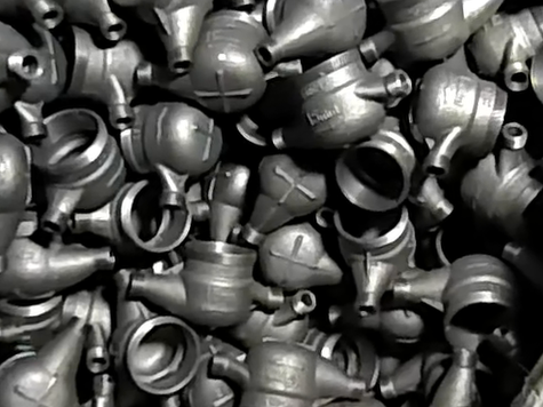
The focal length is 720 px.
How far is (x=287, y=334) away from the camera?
2.733 feet

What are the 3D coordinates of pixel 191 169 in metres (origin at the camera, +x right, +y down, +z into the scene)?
(-0.080, -0.036, 0.736)

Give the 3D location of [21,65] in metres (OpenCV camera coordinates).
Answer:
(-0.203, -0.113, 0.593)

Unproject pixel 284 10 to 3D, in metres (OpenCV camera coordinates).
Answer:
(0.013, -0.195, 0.716)

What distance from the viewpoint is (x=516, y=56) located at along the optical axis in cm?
67.9

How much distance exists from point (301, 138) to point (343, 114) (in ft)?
0.284

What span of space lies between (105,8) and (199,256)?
282 millimetres

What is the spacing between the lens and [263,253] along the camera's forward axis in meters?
0.815

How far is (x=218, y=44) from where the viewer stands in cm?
68.7

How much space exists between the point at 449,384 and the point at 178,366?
0.994 feet

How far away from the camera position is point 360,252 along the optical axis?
0.791 meters

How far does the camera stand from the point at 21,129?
2.343ft

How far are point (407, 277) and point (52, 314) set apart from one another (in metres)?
0.392

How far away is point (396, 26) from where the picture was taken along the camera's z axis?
0.685m

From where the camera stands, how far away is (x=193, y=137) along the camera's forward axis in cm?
72.7

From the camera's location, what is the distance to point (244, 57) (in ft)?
2.261

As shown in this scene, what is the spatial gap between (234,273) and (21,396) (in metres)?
0.240
